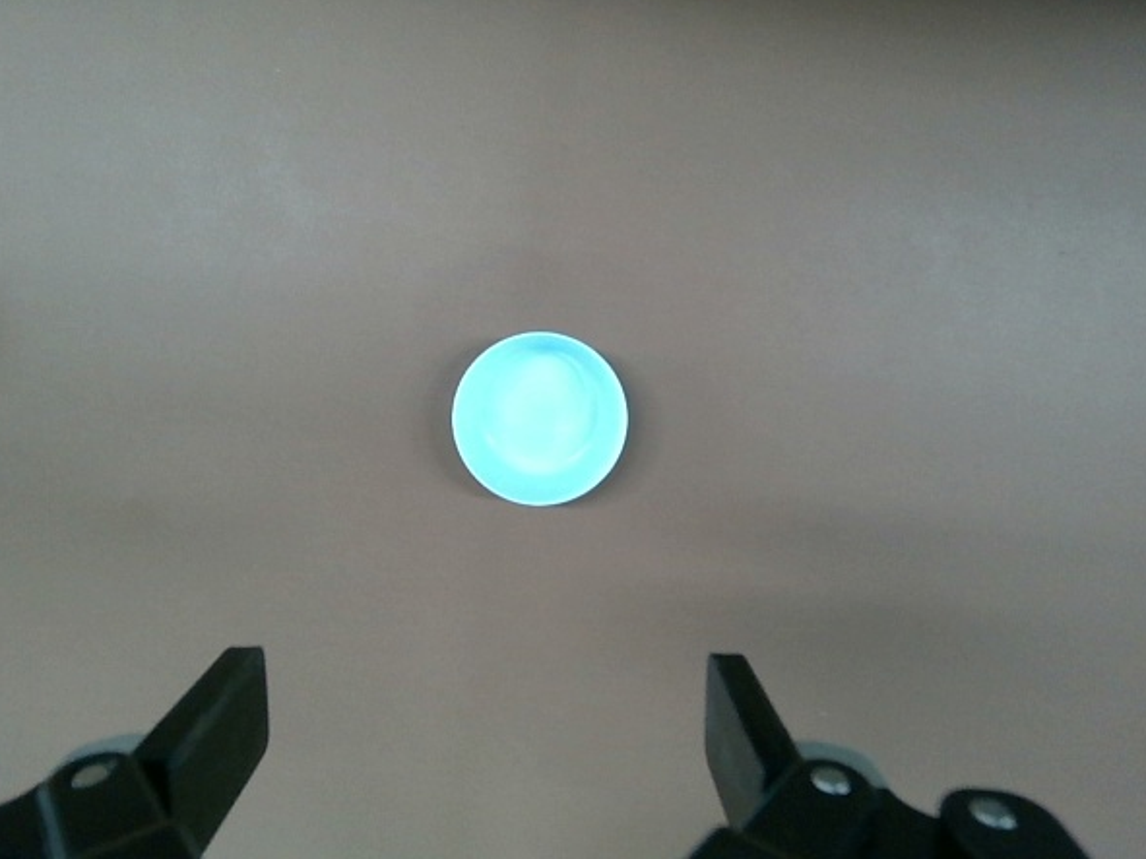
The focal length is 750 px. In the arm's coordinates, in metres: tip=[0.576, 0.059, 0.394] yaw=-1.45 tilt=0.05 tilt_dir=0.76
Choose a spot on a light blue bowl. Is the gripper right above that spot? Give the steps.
Light blue bowl: at (540, 412)
Going straight down, the gripper lands at: (539, 437)
Gap right in the image: about 0.001 m
Gap up in the image: about 0.019 m
Image right, in the arm's axes = (cos(yaw), sin(yaw)) = (cos(-1.45), sin(-1.45)) = (0.121, -0.993)
Image up, in the arm's axes = (-sin(yaw), cos(yaw)) = (0.993, 0.121)
Move = gap right * image right + gap up * image up = 0.001 * (0.121, -0.993) + 0.019 * (0.993, 0.121) = (0.019, 0.001) m
Target = tip + move = (0.576, 0.059) + (0.019, 0.001) = (0.595, 0.060) m
Distance to move = sqrt(0.019^2 + 0.001^2) = 0.019 m
Lined up (within 0.02 m)? 0.019 < 0.02, so yes
